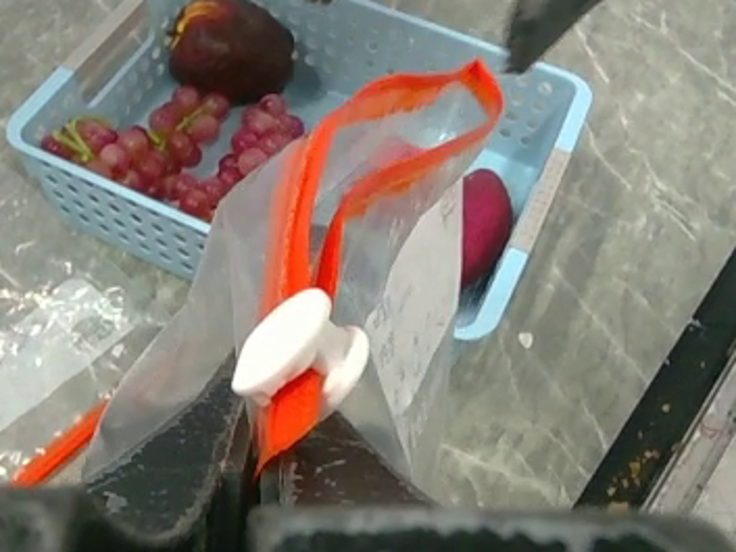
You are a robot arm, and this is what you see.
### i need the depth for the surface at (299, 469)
90 mm.

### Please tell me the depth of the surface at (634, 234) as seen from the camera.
555 mm.

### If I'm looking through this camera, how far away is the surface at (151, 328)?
481 mm.

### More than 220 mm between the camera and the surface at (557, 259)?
Yep.

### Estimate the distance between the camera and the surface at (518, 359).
494 mm.

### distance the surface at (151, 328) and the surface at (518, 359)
219 mm.

